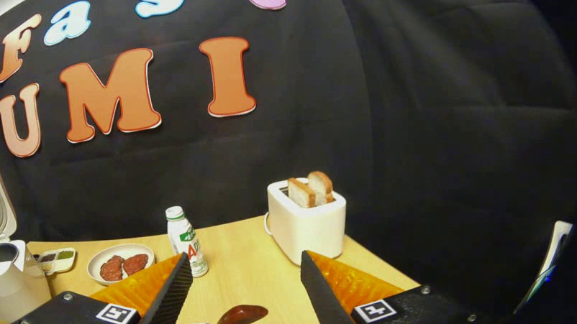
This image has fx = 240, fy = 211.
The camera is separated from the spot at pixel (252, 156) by 722 millimeters.
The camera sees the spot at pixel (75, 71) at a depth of 437 millimeters.
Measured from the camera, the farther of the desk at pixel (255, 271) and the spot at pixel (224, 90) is the spot at pixel (224, 90).
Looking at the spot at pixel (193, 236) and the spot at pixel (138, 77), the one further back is the spot at pixel (138, 77).
